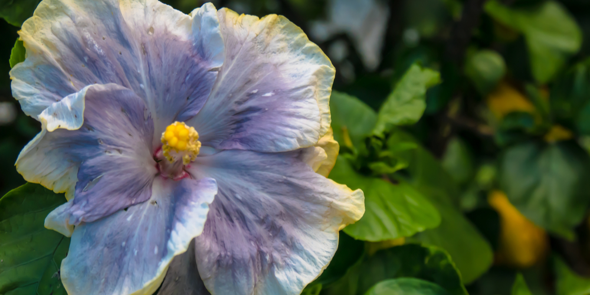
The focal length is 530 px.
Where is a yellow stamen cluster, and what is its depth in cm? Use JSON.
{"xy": [180, 143], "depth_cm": 20.0}
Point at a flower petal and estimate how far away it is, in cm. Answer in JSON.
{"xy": [266, 88], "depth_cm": 20.8}
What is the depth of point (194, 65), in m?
0.205
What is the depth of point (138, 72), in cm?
20.3
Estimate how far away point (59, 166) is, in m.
0.189
